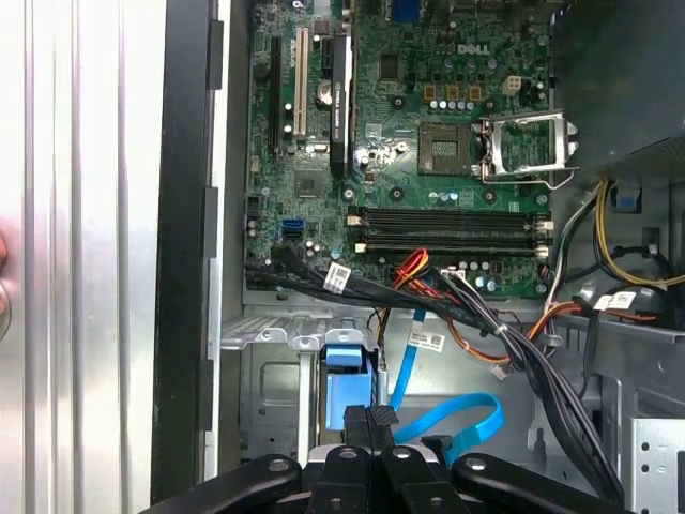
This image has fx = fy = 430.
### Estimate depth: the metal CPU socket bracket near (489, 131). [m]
0.340 m

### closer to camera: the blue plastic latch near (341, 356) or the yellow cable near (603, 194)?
The blue plastic latch

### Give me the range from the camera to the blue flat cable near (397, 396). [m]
0.291 m

